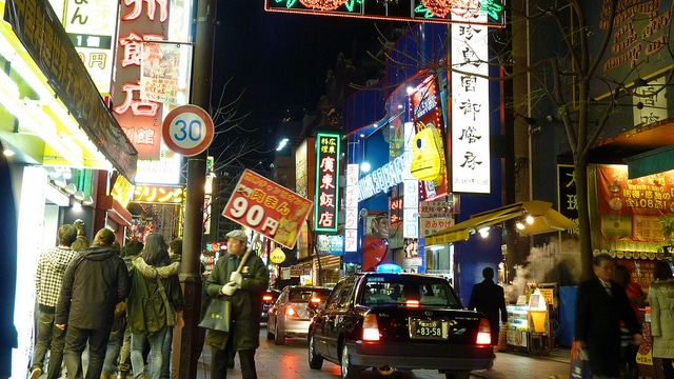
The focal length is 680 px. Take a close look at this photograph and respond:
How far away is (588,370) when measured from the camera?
6.79 meters

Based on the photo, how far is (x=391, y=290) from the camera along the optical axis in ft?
34.3

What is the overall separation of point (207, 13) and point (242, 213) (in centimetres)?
238

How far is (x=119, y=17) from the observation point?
38.4 feet

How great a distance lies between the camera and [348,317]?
10.2m

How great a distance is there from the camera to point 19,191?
30.2 ft

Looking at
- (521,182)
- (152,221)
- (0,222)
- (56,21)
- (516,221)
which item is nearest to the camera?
(0,222)

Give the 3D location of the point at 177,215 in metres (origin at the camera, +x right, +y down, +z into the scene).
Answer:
(-9.00, 1.46, 38.41)

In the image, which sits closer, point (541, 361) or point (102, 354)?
point (102, 354)

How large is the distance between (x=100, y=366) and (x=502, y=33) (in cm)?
1694

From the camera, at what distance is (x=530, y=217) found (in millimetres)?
14273

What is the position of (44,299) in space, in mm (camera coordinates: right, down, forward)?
(-3652, 1375, 8508)

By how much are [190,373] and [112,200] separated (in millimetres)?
12076

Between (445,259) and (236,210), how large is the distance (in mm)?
18086

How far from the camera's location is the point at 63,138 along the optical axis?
847 cm

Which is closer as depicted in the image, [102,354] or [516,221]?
[102,354]

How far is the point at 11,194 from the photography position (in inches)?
113

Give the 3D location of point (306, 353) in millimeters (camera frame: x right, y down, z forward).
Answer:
(-695, 3793, 15766)

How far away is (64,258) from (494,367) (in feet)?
26.6

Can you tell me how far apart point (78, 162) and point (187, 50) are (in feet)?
14.6

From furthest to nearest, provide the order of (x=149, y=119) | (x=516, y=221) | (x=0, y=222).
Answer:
(x=516, y=221) > (x=149, y=119) > (x=0, y=222)

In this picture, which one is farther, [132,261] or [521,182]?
[521,182]

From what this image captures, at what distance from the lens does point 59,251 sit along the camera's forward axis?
863cm
